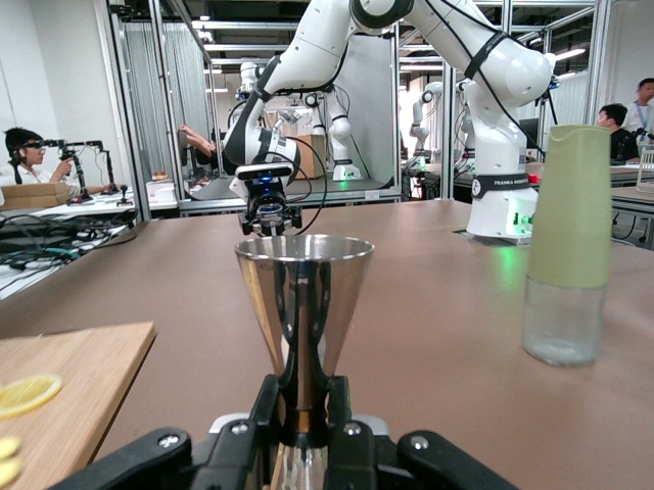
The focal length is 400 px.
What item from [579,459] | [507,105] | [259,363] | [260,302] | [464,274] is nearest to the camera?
[260,302]

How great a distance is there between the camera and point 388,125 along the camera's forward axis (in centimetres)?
229.4

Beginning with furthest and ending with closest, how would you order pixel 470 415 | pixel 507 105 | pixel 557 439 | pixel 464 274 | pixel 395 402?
pixel 507 105
pixel 464 274
pixel 395 402
pixel 470 415
pixel 557 439

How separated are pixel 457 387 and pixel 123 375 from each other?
0.33m

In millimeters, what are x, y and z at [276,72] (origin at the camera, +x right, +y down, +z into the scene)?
(-109, -354, 790)

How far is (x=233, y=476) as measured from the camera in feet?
0.29

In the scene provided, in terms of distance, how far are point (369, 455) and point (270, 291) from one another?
5.1 cm

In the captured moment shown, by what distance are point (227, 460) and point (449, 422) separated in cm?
27.5

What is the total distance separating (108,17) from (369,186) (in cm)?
148.8

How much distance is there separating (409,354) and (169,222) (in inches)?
48.73

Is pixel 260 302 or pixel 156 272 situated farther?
pixel 156 272

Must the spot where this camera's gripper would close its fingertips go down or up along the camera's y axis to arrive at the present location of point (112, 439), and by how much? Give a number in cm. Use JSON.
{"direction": "down", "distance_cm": 9.5}

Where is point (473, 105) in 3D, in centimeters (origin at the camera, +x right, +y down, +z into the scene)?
(31.2, -31.5, 86.1)

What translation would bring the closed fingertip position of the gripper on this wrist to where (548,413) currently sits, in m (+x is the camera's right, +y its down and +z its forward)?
(0.193, 0.076, 0.164)

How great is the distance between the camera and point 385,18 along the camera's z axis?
2.345 ft

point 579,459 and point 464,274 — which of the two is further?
point 464,274

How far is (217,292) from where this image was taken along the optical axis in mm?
664

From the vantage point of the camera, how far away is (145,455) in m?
0.10

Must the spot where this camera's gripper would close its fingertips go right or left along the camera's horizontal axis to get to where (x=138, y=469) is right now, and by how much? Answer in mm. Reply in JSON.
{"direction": "left", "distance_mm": 37}

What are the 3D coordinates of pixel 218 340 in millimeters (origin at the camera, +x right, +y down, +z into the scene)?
(-140, 114, 493)

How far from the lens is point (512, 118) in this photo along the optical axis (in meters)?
0.82

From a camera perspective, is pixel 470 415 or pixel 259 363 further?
pixel 259 363

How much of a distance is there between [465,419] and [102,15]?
1.56m

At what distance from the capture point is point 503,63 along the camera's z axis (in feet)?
2.40

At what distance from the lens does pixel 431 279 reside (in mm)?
672

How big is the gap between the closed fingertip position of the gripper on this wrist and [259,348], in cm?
31.6

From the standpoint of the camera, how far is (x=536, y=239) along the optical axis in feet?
1.30
